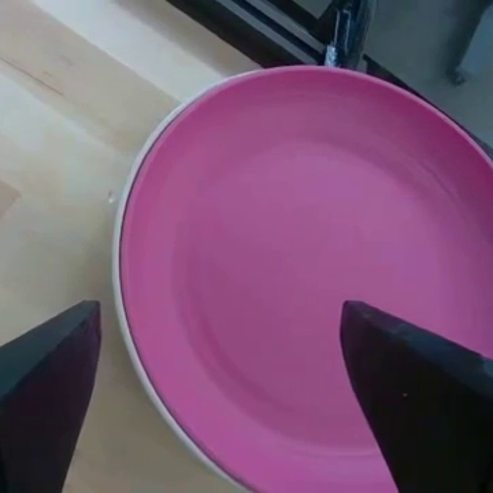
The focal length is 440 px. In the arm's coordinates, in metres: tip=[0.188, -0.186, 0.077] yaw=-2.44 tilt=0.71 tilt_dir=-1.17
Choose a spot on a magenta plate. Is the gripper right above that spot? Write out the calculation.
Magenta plate: at (340, 260)
Spot straight below the gripper: (176, 342)
Error right in the picture ~ 0.082 m
Error up in the picture ~ 0.040 m
Picture right, in the arm's axes = (cos(yaw), sin(yaw)) = (cos(-2.44), sin(-2.44)) = (-0.764, -0.645)
Picture up, in the arm's axes = (-sin(yaw), cos(yaw)) = (0.645, -0.764)
Move = error right * picture right + error up * picture up = 0.082 * (-0.764, -0.645) + 0.040 * (0.645, -0.764) = (-0.037, -0.083) m
Target = tip + move = (0.188, -0.186) + (-0.037, -0.083) = (0.151, -0.269) m
Distance to move = sqrt((-0.037)**2 + (-0.083)**2) = 0.091 m
Lined up (within 0.02 m)? 0.091 >= 0.02, so no
